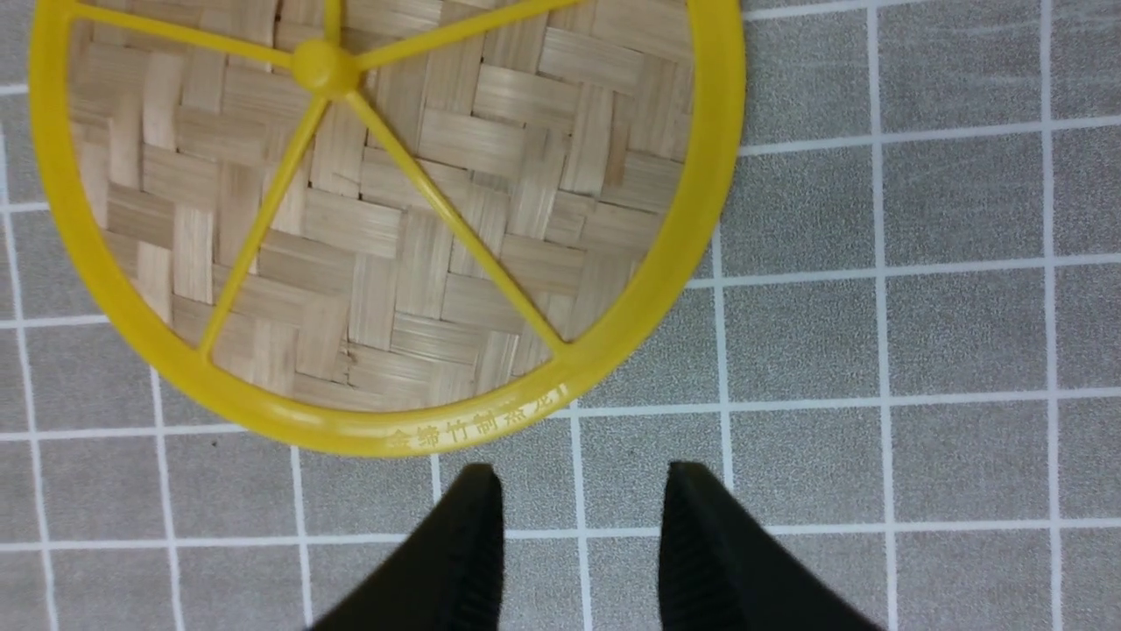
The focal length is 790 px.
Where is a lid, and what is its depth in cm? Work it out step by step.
Pixel: (394, 237)
Endpoints: (59, 226), (712, 226)
Size in the image = 712 - 59 = 653 px
Actual size ≈ 20.2 cm
Distance = focal length × actual size / size in the image = 790 × 20.2 / 653 = 24.4 cm
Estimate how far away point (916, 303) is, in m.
0.237
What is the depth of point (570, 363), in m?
0.232
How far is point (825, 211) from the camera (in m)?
0.238
